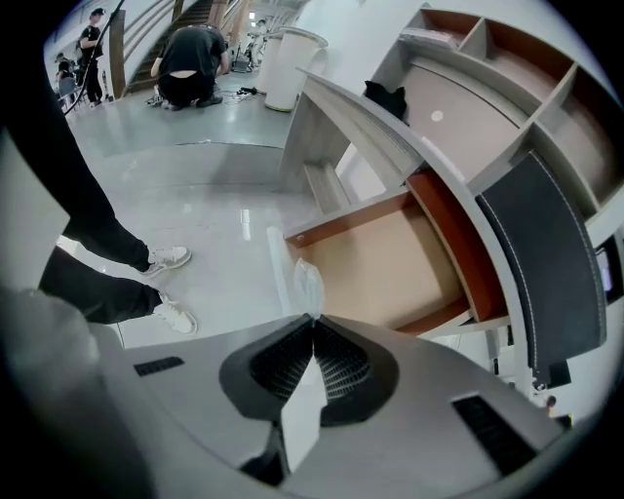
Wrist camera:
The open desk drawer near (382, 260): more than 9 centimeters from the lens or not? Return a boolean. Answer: true
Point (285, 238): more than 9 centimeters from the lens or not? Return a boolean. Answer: true
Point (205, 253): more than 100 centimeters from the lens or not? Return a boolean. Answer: false
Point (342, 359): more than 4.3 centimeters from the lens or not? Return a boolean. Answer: true
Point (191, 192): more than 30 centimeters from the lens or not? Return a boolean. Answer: true
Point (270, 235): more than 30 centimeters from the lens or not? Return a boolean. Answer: false
